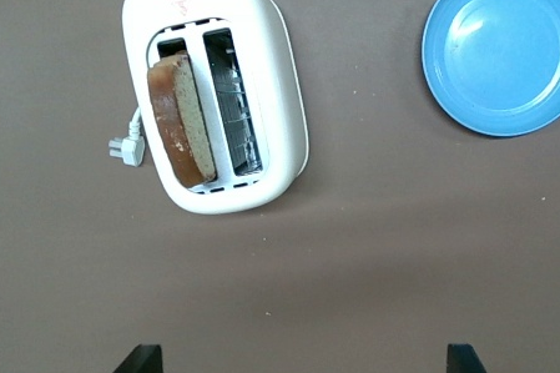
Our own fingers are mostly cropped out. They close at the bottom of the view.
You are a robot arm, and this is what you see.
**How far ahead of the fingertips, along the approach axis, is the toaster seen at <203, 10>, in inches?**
10.5 inches.

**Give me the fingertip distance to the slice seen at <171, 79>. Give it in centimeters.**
26.4 centimeters.

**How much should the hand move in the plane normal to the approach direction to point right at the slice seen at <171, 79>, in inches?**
Left 4.5 inches, then up 4.5 inches.

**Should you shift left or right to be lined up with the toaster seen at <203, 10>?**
Left.

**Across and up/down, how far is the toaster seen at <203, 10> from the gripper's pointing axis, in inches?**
Left 4.1 inches, then up 7.0 inches.

